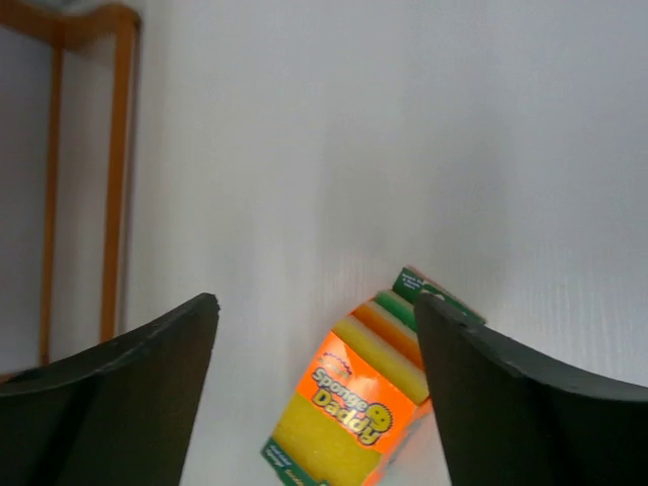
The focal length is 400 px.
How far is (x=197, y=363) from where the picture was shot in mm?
128

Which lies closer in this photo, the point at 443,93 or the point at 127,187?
the point at 443,93

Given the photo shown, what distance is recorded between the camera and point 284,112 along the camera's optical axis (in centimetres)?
35.0

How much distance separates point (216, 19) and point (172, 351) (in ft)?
1.291

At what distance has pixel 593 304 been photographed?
0.227 metres

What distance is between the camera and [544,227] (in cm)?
24.1

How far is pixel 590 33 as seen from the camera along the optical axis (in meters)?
0.228

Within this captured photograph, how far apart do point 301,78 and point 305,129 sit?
1.77 inches

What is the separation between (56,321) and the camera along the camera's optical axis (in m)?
0.547

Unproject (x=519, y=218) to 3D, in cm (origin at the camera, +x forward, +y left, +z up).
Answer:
(24.8, -12.3, 1.8)

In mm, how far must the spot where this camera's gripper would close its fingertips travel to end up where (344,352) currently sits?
109

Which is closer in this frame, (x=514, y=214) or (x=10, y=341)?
(x=514, y=214)

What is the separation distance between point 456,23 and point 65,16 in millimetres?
505

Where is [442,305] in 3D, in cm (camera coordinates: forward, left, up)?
(12.7, -3.8, -1.9)

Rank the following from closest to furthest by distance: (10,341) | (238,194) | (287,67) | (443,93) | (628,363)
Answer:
1. (628,363)
2. (443,93)
3. (287,67)
4. (238,194)
5. (10,341)

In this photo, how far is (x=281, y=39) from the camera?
35.2 cm

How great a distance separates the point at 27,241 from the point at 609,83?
0.682 meters

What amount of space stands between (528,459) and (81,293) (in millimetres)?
564

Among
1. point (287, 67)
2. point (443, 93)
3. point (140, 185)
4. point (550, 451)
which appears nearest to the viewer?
point (550, 451)

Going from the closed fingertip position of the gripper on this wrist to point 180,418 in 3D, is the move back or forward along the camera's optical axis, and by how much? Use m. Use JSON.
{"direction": "back", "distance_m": 0.036}

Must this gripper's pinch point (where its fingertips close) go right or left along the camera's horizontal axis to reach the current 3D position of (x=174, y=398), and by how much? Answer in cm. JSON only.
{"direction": "left", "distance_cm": 3.8}

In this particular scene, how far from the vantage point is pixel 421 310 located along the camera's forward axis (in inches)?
5.63

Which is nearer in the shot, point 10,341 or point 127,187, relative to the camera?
point 127,187

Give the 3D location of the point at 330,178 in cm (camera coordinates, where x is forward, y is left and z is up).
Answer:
(32.4, -0.5, 5.5)

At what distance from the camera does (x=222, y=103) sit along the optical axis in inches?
15.45

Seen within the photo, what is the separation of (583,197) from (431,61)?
5.38 inches

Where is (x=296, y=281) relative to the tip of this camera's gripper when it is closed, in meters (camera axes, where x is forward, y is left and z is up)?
(0.193, 0.020, -0.010)
